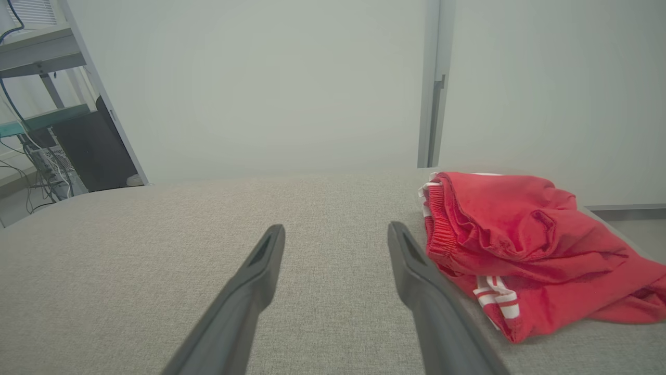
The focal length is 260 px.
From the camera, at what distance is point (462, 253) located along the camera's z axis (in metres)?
0.216

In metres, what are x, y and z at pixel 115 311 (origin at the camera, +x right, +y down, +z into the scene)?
(-0.241, 0.115, 0.275)

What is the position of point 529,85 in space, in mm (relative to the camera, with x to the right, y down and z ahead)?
(555, -345, 704)

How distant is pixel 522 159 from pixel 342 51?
0.654m

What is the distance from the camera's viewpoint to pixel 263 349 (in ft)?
0.720

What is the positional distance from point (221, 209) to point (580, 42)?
98.0 centimetres

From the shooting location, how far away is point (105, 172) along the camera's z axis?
4.176 ft

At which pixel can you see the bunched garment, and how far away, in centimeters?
(521,245), 20.7 centimeters

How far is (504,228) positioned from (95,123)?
5.486ft

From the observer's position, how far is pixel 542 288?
0.216 meters

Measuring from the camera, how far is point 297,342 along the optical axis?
8.70 inches

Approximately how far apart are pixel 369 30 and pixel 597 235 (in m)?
0.674

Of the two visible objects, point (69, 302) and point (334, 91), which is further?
point (334, 91)

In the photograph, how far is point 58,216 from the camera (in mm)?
483

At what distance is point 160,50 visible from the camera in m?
0.674

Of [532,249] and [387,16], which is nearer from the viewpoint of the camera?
[532,249]

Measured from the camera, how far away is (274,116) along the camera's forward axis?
77.7 centimetres

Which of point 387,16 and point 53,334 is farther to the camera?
point 387,16
